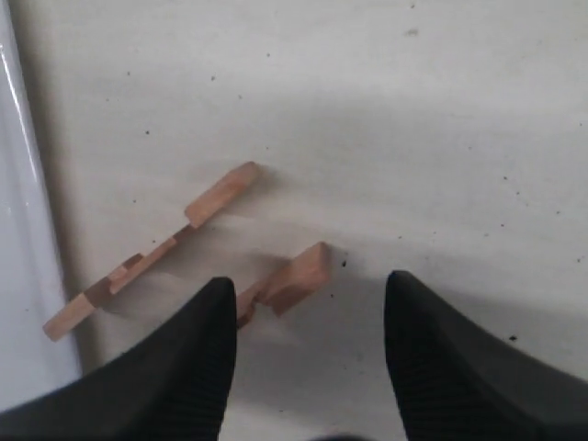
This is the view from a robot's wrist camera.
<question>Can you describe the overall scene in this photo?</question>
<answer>A pale surface dotted with small dark specks holds a few orange-brown pieces. A whitish object runs along the left edge, and two dark gripper fingers reach in from the bottom.</answer>
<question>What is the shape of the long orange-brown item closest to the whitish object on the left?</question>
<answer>It is long and straight, with wider blocky ends and a narrower middle.</answer>
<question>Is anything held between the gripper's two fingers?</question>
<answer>No, the gap between the fingers looks empty.</answer>
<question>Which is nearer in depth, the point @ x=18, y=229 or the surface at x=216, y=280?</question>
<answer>the surface at x=216, y=280</answer>
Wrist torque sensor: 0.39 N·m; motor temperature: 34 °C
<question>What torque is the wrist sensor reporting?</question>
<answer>0.39 N·m</answer>
